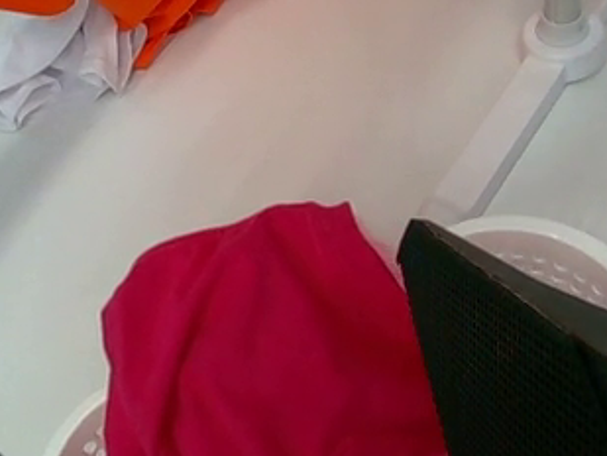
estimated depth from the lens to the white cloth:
62.8 centimeters
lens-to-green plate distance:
not in view
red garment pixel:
(315, 453)
